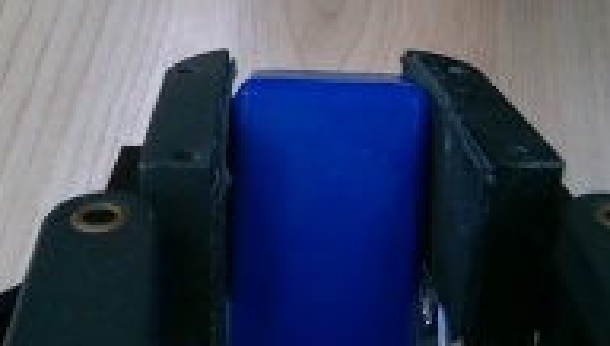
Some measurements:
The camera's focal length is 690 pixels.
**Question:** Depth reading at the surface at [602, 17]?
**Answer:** 8 inches

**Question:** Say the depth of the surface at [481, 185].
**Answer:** 3 inches

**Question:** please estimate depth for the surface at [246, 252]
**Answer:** 3 inches

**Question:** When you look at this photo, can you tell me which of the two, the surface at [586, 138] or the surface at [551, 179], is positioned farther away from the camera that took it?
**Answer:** The surface at [586, 138]

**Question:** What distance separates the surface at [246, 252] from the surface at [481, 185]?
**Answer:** 1 inch

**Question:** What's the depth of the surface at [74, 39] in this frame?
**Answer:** 8 inches

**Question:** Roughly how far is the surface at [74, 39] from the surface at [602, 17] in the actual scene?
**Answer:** 6 inches

